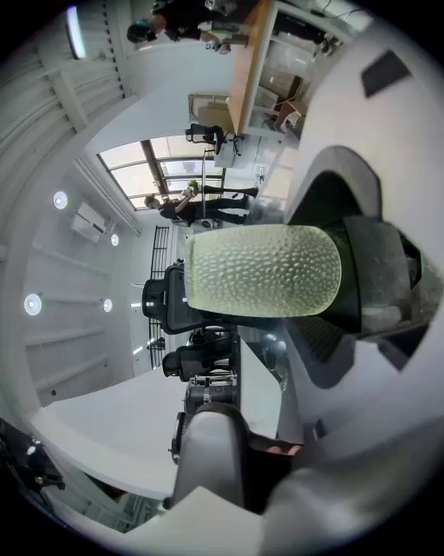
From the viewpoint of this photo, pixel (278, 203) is 16 centimeters away.
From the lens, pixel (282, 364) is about 15 centimeters away.
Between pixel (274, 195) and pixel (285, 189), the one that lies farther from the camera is pixel (274, 195).
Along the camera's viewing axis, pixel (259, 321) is 24 centimeters out.
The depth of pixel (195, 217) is 190 centimeters.
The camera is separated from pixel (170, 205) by 168 centimeters.
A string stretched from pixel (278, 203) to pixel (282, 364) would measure 22 centimeters.
